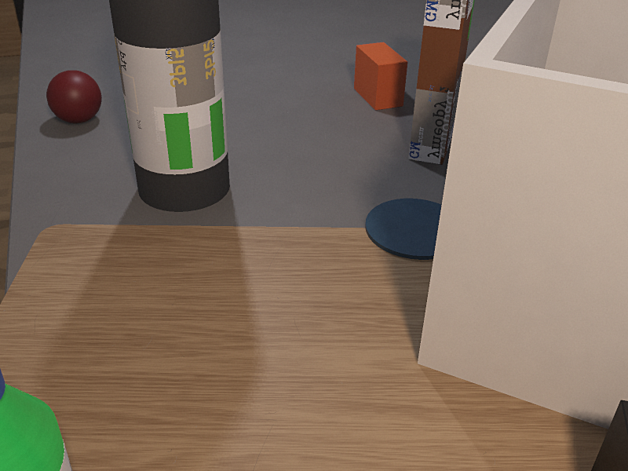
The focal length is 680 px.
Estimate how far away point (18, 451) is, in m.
0.281
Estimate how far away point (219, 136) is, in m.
0.614
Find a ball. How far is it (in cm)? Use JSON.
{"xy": [74, 96], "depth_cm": 73.3}
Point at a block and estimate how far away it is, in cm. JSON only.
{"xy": [380, 75], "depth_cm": 78.9}
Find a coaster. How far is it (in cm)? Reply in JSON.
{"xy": [405, 227], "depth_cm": 61.0}
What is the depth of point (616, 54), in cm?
58.9
